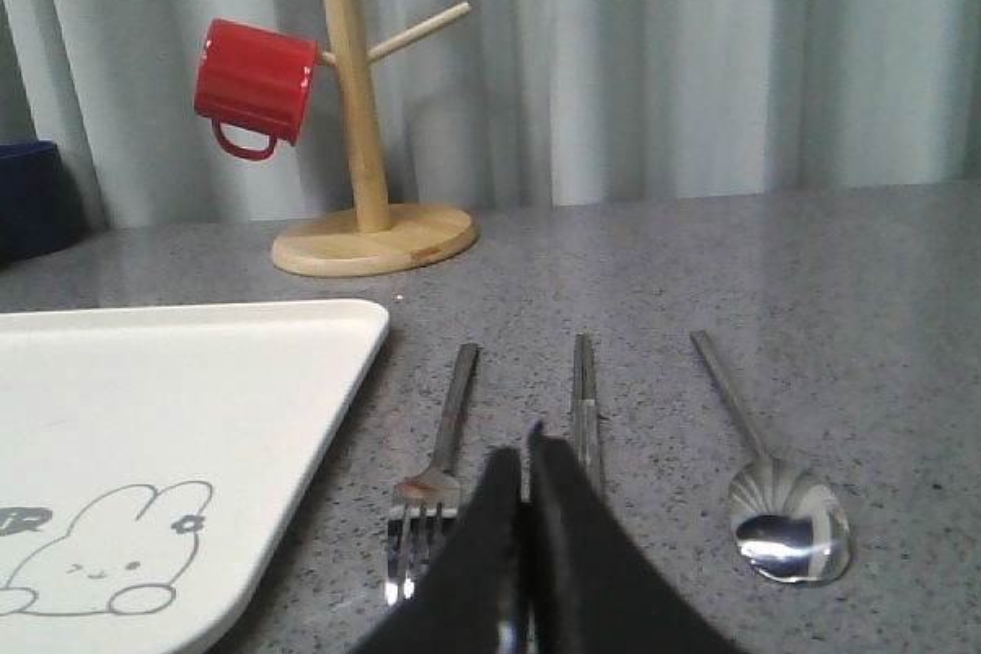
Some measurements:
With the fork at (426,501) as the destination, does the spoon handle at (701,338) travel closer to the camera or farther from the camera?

closer

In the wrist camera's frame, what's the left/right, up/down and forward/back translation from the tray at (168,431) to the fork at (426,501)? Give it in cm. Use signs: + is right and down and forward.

+12.2, +0.8, -8.5

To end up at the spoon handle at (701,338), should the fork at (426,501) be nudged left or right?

right

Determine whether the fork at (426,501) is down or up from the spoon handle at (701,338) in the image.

down

